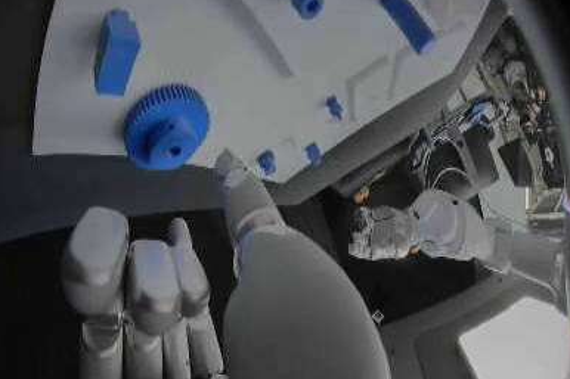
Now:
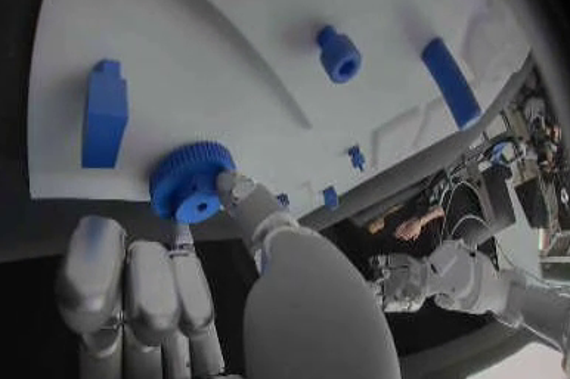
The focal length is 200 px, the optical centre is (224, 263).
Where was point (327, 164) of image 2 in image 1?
[308, 117]
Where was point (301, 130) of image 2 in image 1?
[283, 79]
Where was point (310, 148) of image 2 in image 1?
[291, 97]
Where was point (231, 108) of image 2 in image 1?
[219, 55]
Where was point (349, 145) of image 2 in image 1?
[326, 95]
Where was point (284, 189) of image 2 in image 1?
[269, 146]
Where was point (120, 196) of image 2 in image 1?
[117, 151]
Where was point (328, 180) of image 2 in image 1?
[310, 135]
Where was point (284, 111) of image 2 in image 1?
[265, 58]
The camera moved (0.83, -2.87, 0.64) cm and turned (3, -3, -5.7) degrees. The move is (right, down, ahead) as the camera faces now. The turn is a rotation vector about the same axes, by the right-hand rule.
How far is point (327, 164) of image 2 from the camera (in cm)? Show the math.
Same point in image 1: (308, 117)
Lens distortion: too large to triangulate
Depth ≈ 18.5 cm
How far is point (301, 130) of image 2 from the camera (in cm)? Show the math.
Same point in image 1: (283, 79)
Lens distortion: too large to triangulate
Depth ≈ 12.5 cm
